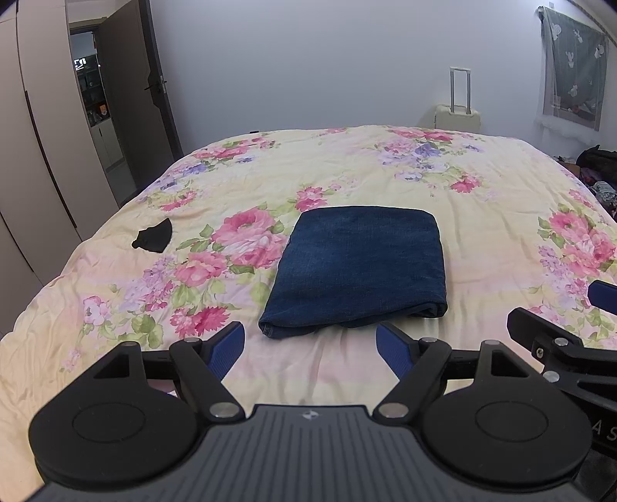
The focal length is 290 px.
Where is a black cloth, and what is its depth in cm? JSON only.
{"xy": [354, 265], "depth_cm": 45.6}
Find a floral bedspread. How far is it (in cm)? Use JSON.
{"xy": [525, 236], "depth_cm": 49.8}
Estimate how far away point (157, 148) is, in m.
2.295
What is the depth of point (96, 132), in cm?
336.5
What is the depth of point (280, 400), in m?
0.332
